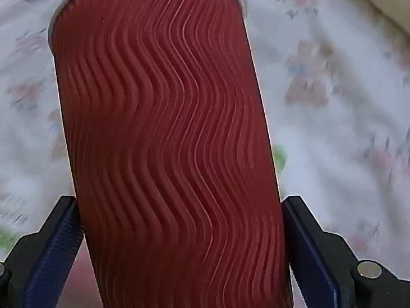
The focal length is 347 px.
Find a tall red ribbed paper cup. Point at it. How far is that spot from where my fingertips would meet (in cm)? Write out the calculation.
Where the fingertips would meet: pixel (183, 208), depth ≈ 12.9 cm
Tall red ribbed paper cup: pixel (167, 155), depth ≈ 9.0 cm
Ahead = object depth - fingertip depth = 9.0 - 12.9 = -3.9 cm
Right of the fingertips ≈ -0.5 cm
Down from the fingertips ≈ -2.5 cm
Total distance = √(ahead² + right² + down²) = √((-3.9)² + (-0.5)² + (-2.5)²) = 4.7 cm
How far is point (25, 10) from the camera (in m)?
0.422
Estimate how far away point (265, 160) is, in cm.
10.4
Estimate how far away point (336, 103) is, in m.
0.294
